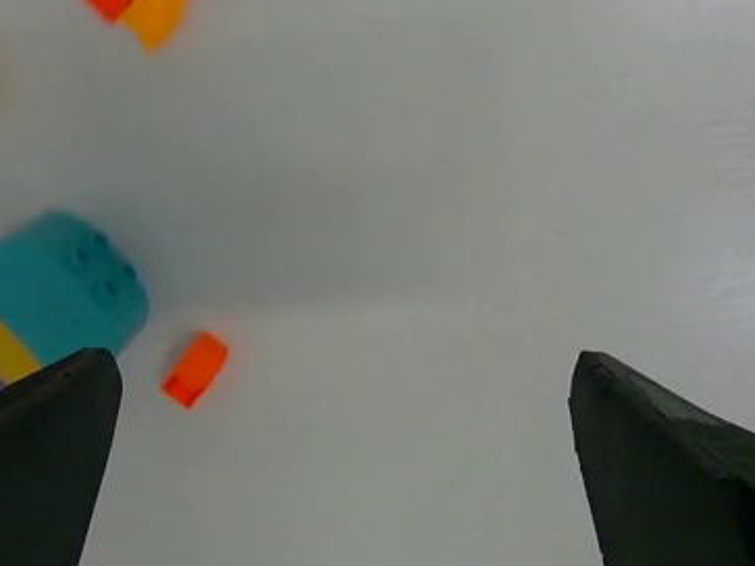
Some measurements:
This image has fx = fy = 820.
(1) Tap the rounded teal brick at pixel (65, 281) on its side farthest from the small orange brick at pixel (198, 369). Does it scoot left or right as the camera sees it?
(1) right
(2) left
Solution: 1
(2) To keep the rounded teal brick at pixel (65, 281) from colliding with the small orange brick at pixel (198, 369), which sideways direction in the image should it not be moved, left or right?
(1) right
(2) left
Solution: 1
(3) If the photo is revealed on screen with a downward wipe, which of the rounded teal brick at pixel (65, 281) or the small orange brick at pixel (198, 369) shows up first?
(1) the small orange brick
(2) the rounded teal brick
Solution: 2
